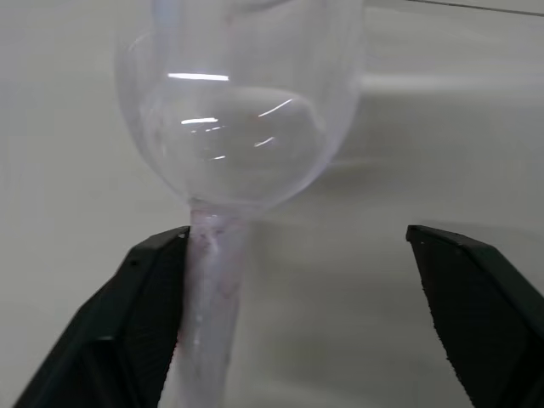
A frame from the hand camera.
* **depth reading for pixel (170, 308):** 77 millimetres
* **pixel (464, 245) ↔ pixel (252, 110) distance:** 79 millimetres
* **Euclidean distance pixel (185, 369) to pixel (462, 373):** 69 millimetres
